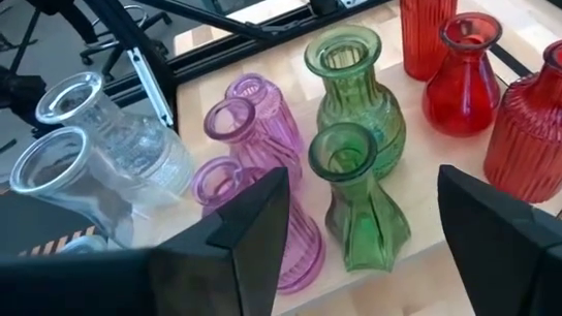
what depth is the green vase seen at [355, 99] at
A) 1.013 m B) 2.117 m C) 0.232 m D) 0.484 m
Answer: C)
